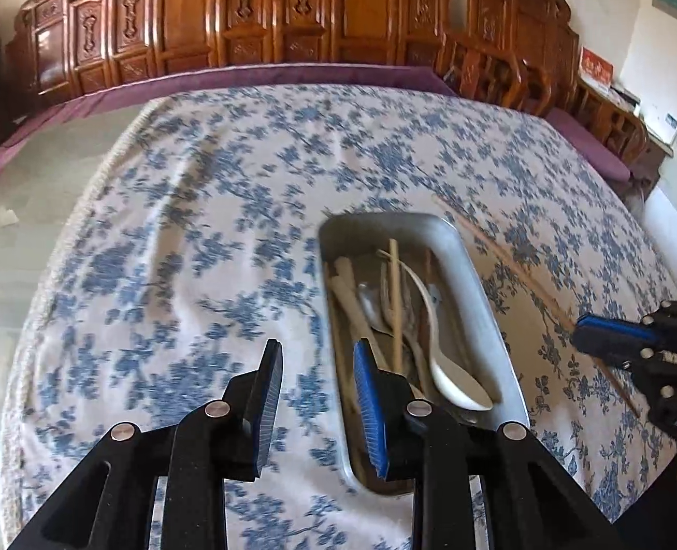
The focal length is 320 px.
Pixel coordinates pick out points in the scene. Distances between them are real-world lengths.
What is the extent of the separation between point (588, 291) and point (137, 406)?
1.608 feet

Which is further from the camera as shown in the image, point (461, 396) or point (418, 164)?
point (418, 164)

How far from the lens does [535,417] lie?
0.22 meters

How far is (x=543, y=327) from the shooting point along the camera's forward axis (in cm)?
27.5

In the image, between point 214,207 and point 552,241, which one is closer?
point 214,207

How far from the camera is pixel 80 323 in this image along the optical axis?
0.732 feet

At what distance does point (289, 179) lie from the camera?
14.42 inches

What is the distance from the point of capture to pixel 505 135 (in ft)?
1.77

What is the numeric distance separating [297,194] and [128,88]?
3.660 ft

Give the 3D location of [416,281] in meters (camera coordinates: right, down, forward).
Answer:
(0.065, 0.006, 0.263)

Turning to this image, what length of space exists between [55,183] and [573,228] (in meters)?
0.82

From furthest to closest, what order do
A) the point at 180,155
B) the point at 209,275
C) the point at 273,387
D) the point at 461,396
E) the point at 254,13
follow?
the point at 254,13
the point at 180,155
the point at 209,275
the point at 461,396
the point at 273,387

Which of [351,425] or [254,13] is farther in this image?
[254,13]

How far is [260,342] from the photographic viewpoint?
24.1cm

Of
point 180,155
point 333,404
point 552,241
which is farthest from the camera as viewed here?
point 180,155

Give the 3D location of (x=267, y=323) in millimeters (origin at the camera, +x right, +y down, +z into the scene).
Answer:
(-58, 40, 252)

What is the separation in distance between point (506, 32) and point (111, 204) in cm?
160.4

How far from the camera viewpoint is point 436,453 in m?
0.07

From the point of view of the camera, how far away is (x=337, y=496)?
17.7 cm

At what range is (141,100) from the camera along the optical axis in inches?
31.13

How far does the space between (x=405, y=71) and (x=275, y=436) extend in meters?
1.27

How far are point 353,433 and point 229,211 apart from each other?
0.830 ft

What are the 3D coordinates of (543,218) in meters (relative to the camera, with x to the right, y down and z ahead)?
(0.295, -0.078, 0.384)
